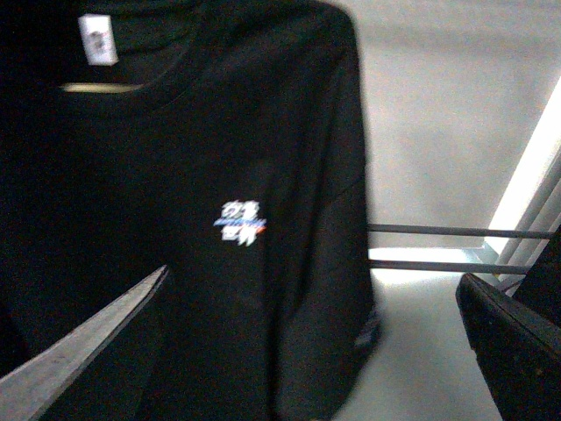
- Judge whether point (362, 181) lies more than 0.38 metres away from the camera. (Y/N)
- N
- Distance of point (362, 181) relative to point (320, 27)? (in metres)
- 0.119 metres
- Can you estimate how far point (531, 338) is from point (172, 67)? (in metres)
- 0.239 metres
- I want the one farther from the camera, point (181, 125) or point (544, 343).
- Point (181, 125)
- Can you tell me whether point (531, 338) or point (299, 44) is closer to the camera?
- Point (531, 338)
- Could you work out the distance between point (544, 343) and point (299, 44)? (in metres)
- 0.233 metres
